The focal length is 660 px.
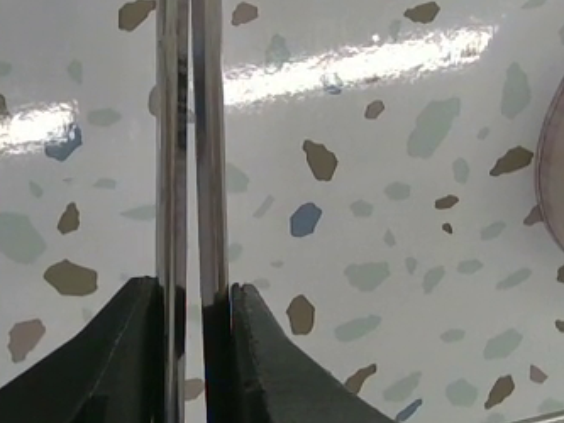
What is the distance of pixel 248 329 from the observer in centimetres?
11.0

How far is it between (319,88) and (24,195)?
11.8 centimetres

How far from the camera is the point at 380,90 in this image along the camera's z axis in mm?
254

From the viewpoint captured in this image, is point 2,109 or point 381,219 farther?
point 381,219

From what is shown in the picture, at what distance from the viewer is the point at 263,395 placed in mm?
84

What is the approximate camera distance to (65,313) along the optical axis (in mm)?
265

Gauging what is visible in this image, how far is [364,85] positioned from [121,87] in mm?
91

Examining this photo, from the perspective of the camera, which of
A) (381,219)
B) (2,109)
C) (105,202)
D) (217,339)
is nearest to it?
(217,339)

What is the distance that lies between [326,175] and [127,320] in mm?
162

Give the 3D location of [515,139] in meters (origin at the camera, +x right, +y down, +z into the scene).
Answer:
(0.095, -0.030, 0.276)

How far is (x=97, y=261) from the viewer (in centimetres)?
25.8

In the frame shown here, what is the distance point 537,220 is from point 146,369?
234mm

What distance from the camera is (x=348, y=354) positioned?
303 millimetres

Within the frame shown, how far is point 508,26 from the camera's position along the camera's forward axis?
0.26m

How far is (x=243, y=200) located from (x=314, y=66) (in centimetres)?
5.9

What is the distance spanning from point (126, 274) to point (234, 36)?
10.4cm

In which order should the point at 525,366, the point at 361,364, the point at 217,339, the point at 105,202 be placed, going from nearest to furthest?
the point at 217,339 < the point at 105,202 < the point at 361,364 < the point at 525,366

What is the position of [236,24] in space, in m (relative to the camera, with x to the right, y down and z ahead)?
(-0.016, -0.067, 0.232)

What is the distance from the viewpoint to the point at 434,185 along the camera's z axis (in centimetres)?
27.6

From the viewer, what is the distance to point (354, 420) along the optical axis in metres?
0.07

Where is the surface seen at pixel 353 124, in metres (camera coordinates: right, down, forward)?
(0.027, -0.034, 0.257)

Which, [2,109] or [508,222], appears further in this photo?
[508,222]

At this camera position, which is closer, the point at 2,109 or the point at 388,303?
the point at 2,109
